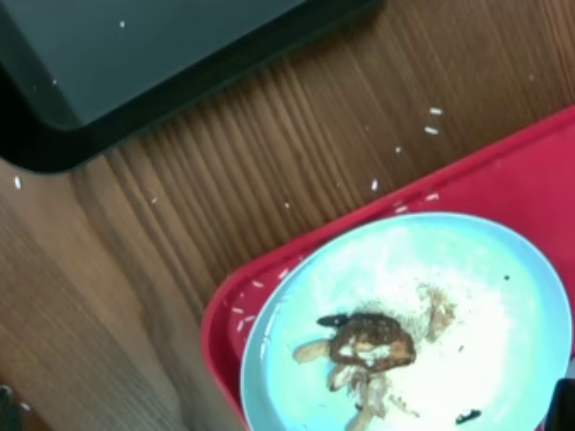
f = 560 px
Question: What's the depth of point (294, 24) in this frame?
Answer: Around 24.4 cm.

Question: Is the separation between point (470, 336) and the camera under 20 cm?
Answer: No.

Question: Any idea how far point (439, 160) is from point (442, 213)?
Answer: Around 2.8 cm.

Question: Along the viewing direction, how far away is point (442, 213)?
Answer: Around 27.9 cm.

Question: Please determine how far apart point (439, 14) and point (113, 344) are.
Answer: Around 23.6 cm.

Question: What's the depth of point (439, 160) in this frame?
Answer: Around 28.6 cm.

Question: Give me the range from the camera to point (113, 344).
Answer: Around 29.7 cm.

